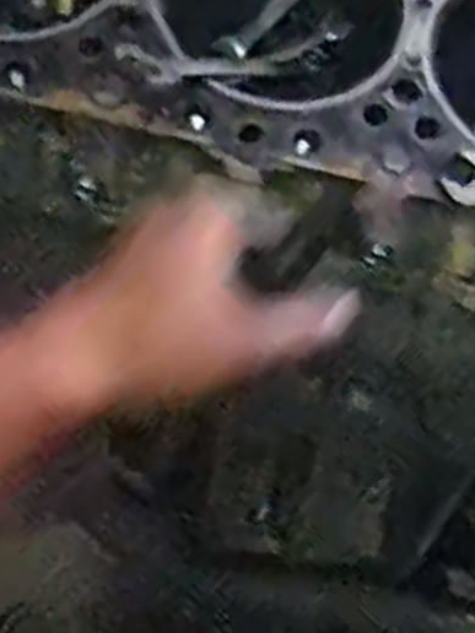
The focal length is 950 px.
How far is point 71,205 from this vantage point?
53.1 cm

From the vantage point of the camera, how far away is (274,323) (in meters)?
0.369

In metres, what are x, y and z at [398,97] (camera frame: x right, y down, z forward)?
(0.091, -0.121, 0.542)

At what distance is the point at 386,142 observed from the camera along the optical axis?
53.6 cm

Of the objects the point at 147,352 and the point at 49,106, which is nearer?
the point at 147,352

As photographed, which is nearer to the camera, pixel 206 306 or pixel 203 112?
pixel 206 306

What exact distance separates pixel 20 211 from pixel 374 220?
19.4 cm

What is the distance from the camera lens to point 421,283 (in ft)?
1.763

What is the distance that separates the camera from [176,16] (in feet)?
1.948

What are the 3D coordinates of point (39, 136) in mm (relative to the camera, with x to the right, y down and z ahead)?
(-108, -97, 551)

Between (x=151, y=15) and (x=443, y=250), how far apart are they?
0.206m

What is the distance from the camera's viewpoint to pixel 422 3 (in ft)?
1.887

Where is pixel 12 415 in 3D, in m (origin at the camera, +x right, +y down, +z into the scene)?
(-0.075, 0.033, 0.322)

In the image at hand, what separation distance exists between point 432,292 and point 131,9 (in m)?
0.227

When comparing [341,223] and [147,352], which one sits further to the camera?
[341,223]

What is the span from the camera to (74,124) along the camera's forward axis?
1.802 ft

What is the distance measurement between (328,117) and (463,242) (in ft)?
0.338

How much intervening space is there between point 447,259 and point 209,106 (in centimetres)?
15.4

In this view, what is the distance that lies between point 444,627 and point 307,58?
386mm

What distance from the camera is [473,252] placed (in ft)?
1.732

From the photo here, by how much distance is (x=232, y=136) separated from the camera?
0.531 m
